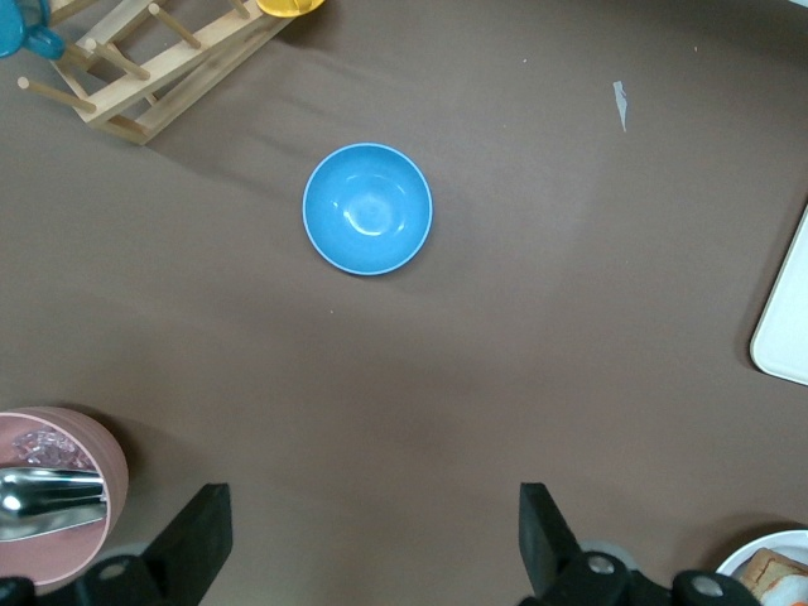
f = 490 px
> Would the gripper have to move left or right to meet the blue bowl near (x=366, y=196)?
Left.
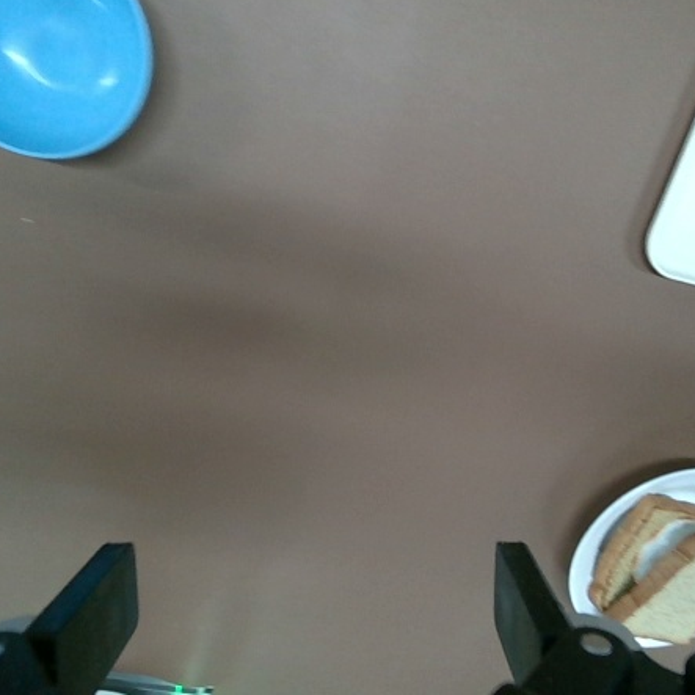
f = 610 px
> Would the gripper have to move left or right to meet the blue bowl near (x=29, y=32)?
Left.
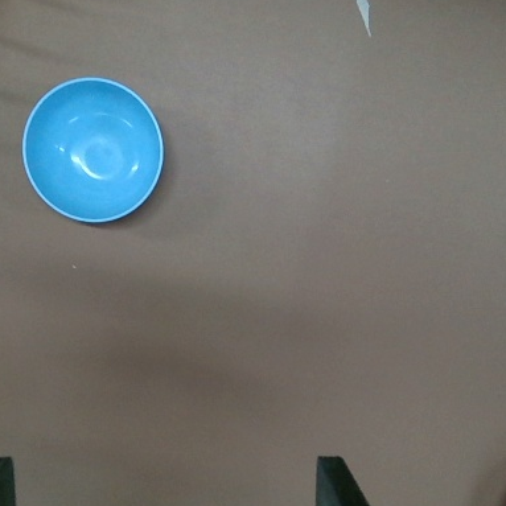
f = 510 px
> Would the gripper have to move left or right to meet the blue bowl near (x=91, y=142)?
Left.
